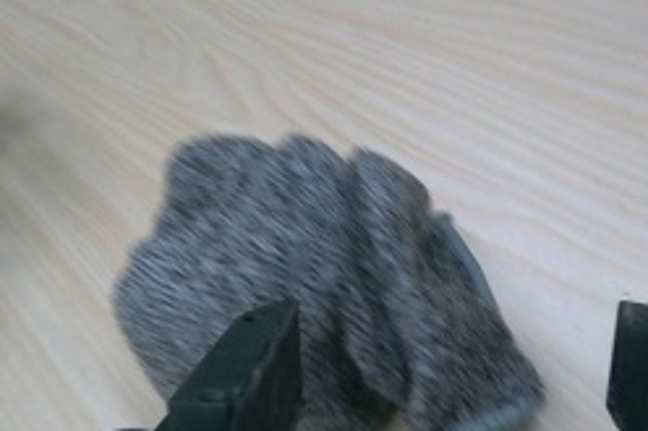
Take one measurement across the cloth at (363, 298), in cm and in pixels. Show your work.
Actual size ≈ 11.7 cm
Edge pixels: (143, 240), (510, 337)
Size in the image = √((510 - 143)² + (337 - 240)²) = 380 px
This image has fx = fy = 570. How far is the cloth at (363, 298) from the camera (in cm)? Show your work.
Distance = focal length · actual size / size in the image = 570 · 11.7 / 380 = 17.6 cm
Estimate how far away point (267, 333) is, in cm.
8.9
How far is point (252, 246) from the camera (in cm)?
16.6
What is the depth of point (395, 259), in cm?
15.9
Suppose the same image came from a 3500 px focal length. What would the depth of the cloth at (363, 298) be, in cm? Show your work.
Distance = focal length · actual size / size in the image = 3500 · 11.7 / 380 = 107.8 cm
